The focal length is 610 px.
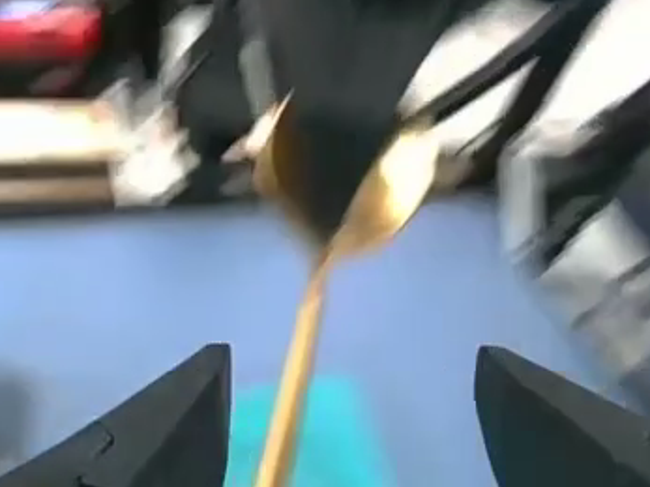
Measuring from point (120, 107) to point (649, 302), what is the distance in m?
0.69

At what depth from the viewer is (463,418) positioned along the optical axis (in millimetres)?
558

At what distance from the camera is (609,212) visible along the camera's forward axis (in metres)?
0.86

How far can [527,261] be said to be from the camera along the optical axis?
29.30 inches

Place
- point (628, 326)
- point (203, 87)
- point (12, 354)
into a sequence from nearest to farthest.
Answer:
point (12, 354)
point (203, 87)
point (628, 326)

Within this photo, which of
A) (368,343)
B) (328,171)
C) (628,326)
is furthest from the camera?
(628,326)

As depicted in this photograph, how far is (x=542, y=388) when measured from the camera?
0.283 ft

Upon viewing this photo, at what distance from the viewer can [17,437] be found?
1.435ft

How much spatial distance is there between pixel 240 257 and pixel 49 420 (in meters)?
0.24

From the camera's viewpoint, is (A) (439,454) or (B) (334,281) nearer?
(A) (439,454)

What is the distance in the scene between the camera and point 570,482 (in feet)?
0.25

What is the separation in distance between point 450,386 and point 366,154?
0.45 meters

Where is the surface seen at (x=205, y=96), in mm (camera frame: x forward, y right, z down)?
(545, -108, -132)

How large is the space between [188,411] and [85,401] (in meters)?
0.45

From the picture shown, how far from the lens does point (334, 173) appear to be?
0.17 metres

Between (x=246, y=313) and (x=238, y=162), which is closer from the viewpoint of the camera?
(x=246, y=313)

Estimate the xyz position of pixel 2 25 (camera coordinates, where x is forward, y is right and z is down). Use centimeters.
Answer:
(151.3, -81.8, -55.3)

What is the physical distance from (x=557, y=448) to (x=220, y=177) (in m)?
0.60

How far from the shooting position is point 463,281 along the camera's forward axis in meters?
0.69

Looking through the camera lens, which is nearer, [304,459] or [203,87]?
[304,459]

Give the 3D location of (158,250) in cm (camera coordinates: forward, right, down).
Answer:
(60.2, -16.8, 0.7)

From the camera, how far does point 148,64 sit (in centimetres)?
77.5

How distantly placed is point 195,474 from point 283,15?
11.7 cm
